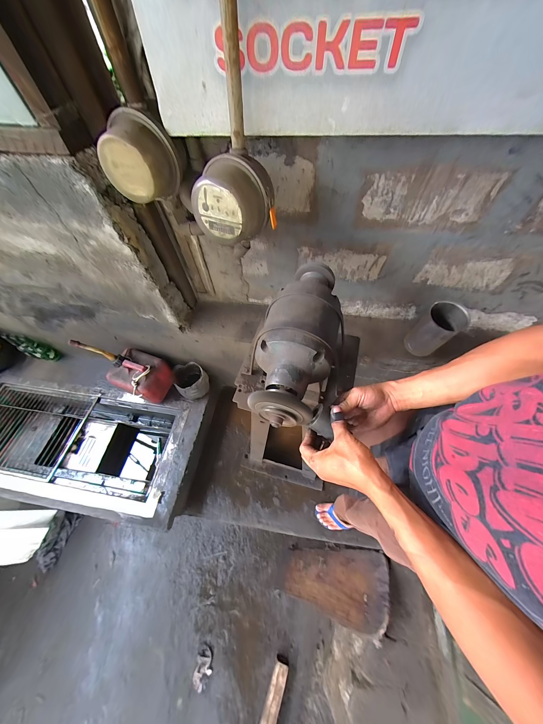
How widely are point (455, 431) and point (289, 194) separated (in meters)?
0.728

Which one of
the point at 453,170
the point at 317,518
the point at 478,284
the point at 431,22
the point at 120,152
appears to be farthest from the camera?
the point at 317,518

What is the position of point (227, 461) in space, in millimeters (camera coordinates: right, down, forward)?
(-244, 548, 1317)

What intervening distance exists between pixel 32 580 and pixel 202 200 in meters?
2.791

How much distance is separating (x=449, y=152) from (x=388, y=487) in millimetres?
755

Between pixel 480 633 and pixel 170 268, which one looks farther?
pixel 170 268

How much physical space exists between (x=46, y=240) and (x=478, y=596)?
48.85 inches

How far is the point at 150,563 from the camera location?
5.744 ft

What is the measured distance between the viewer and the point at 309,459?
0.398m

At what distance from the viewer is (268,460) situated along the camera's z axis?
123.9 centimetres

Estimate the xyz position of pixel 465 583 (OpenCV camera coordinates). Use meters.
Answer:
(0.208, 0.237, 0.255)

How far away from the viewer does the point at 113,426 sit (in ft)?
5.011

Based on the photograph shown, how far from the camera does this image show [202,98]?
49.5cm

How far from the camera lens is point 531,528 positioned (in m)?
0.187

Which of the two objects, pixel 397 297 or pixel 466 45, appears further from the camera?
pixel 397 297

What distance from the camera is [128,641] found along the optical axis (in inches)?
61.11

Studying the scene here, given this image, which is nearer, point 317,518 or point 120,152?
point 120,152

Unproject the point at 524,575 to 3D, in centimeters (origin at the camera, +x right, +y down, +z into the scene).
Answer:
(20.3, 17.1, 19.1)

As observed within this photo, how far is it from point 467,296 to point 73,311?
1665mm

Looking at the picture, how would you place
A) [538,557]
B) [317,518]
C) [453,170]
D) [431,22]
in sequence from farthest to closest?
[317,518] → [453,170] → [431,22] → [538,557]

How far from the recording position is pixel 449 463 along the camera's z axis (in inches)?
12.04

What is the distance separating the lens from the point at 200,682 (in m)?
1.431

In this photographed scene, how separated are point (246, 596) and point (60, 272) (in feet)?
7.130
